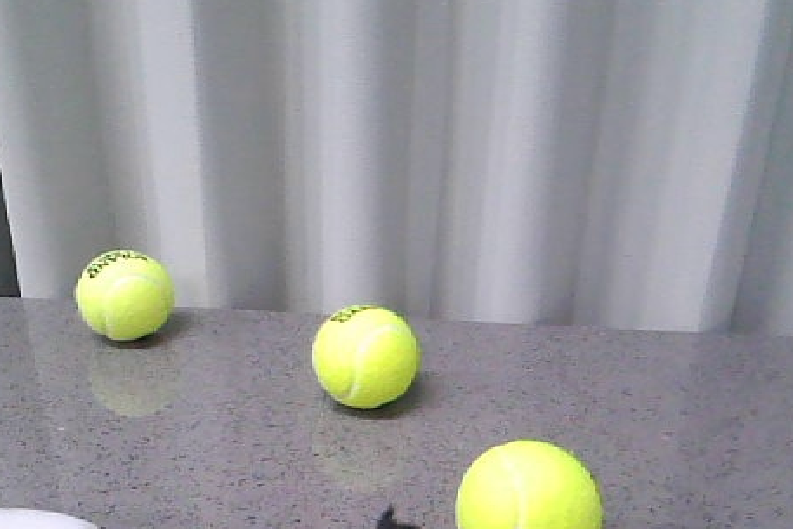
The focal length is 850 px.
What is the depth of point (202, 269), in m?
0.685
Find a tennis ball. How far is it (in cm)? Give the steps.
Position in the image: (530, 510)
Endpoints: (457, 513), (601, 513)
Size in the image = 601 - 457 = 144 px
Real size: about 6.5 cm
Distance = focal length * real size / size in the image = 850 * 6.5 / 144 = 38.4 cm
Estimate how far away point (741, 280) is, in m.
0.687
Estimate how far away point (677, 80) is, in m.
0.617
